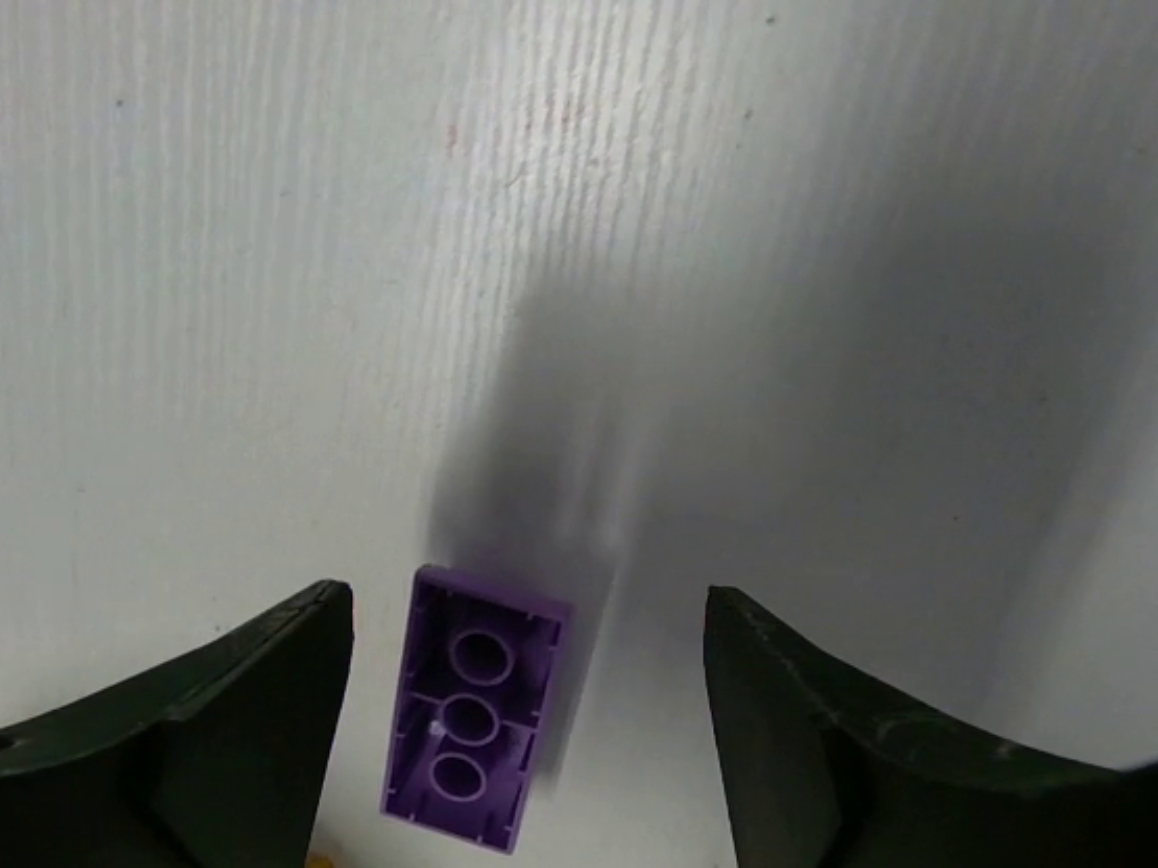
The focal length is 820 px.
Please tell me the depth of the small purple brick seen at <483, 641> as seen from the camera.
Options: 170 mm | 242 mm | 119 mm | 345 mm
170 mm
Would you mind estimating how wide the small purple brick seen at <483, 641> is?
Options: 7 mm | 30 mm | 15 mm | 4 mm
30 mm
